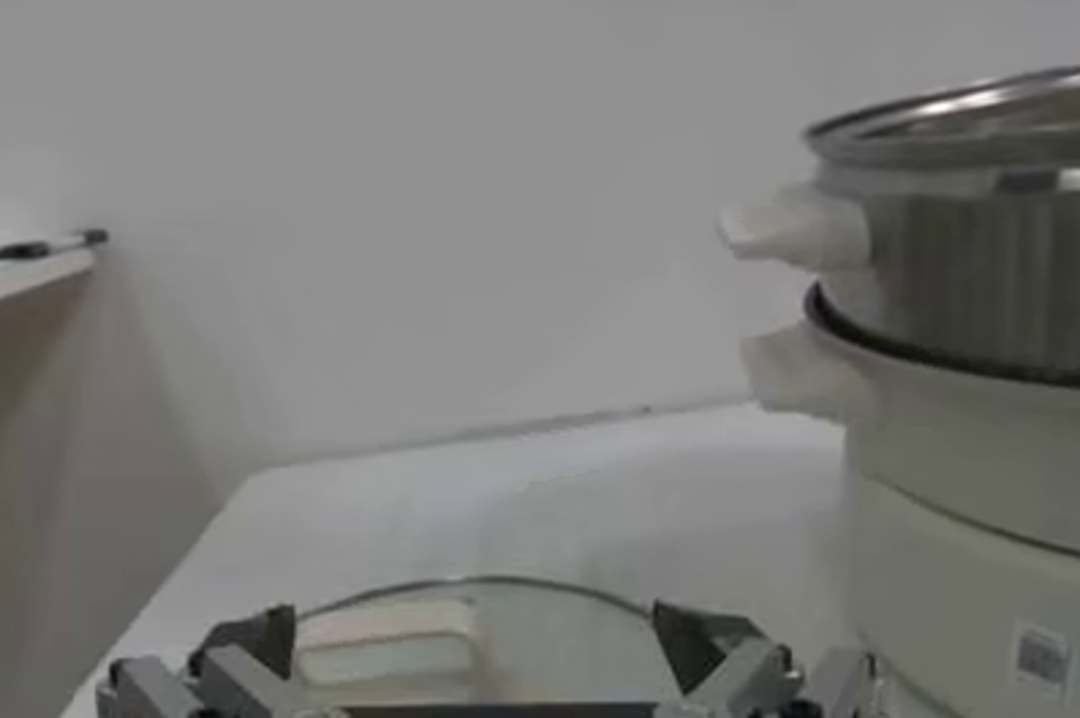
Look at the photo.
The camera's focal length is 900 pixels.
What gripper opening do I need for the white handle at [806, 229]?
=> roughly 5.3 cm
Tell me the distance between the camera and the white handle at [806, 229].
=> roughly 31.7 cm
